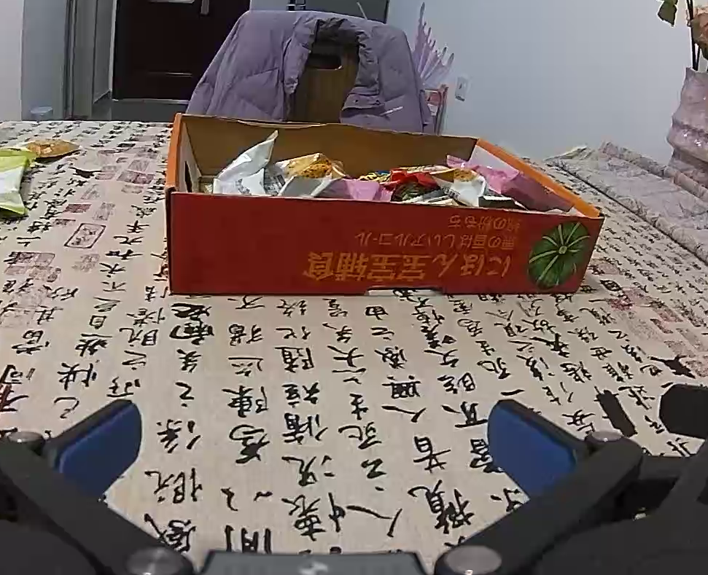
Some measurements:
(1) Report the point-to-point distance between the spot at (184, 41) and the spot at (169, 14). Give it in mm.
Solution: 285 mm
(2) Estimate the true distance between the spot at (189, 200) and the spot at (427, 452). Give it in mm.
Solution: 192 mm
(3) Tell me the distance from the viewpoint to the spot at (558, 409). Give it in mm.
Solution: 293 mm
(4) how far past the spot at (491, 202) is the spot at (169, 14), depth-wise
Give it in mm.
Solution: 3751 mm
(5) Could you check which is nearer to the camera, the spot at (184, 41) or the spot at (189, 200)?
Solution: The spot at (189, 200)
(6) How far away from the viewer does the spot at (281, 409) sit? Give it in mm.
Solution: 262 mm
